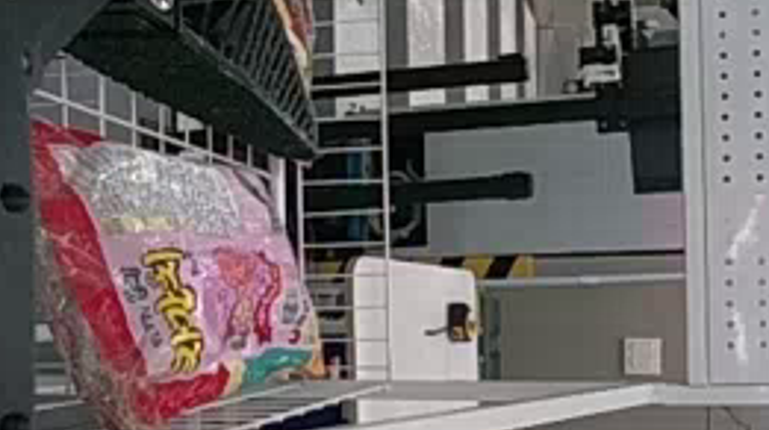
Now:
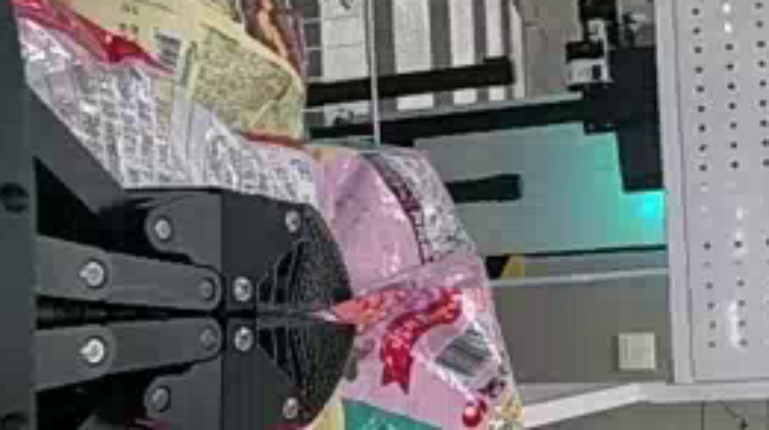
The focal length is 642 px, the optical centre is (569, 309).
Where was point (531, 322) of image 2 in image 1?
[537, 324]
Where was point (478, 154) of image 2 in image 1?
[489, 151]
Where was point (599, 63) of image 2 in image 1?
[612, 68]
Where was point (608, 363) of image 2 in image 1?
[613, 367]
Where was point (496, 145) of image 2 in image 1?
[508, 142]
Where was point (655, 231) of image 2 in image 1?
[669, 234]
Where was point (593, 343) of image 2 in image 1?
[601, 346]
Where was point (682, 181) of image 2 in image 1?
[702, 184]
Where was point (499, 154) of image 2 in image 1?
[510, 151]
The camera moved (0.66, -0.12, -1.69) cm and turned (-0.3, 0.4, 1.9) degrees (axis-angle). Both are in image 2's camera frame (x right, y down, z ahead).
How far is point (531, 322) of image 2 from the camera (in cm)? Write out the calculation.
Same point in image 1: (537, 324)
Lens distortion: small
Corrected for the turn = (537, 324) rotated by (0.3, -0.4, -1.9) degrees = (533, 322)
Disparity in x = 533 - 531 = 2 px, too small to triangulate
Depth by eye ~ 222.6 cm
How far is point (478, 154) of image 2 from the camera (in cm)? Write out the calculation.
Same point in image 1: (489, 151)
Lens distortion: small
Corrected for the turn = (489, 151) rotated by (0.3, -0.4, -1.9) degrees = (479, 150)
Disparity in y = 150 - 154 = -4 px, too small to triangulate
Depth by eye ~ 224.0 cm
